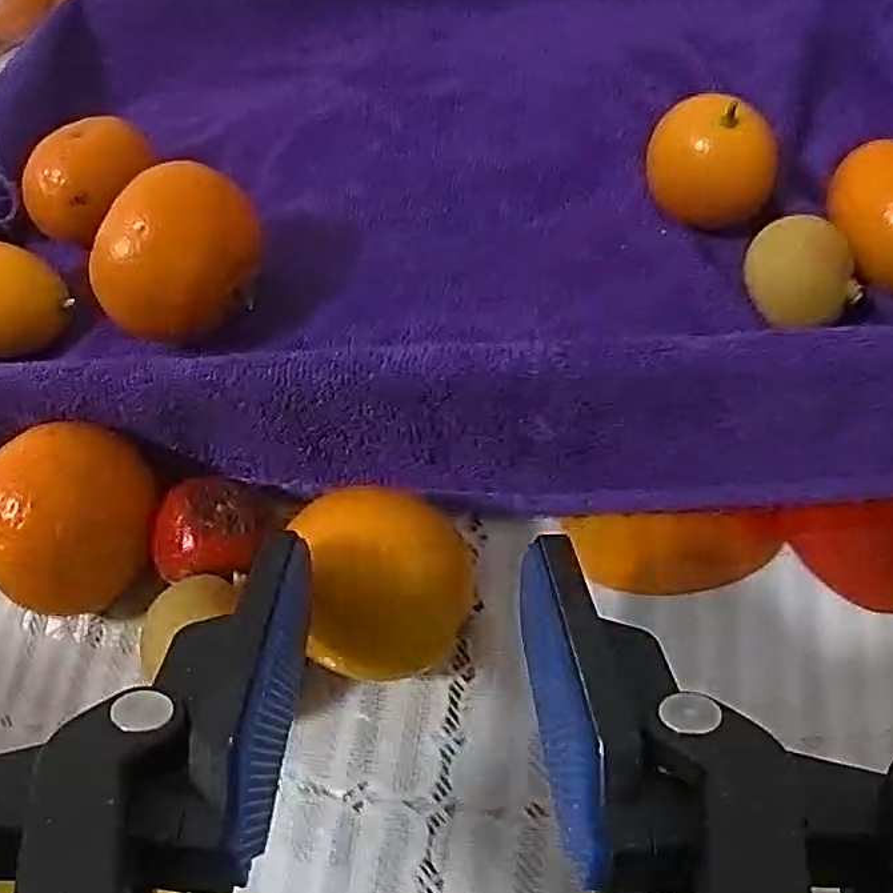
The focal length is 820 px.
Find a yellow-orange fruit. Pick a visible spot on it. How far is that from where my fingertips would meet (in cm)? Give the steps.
Where the fingertips would meet: at (422, 575), depth ≈ 12.9 cm
Yellow-orange fruit: at (388, 576), depth ≈ 12.9 cm
Ahead = object depth - fingertip depth = 12.9 - 12.9 = 0.0 cm
Right of the fingertips ≈ -0.6 cm
Down from the fingertips ≈ 0.0 cm
Straight-line distance = √(ahead² + right² + down²) = √(0.0² + (-0.6)² + 0.0²) = 0.6 cm
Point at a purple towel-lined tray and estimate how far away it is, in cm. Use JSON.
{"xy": [481, 136], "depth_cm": 23.1}
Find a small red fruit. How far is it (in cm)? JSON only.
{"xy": [208, 525], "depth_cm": 14.7}
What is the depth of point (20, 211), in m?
0.24
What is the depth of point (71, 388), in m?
0.15
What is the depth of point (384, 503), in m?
0.14
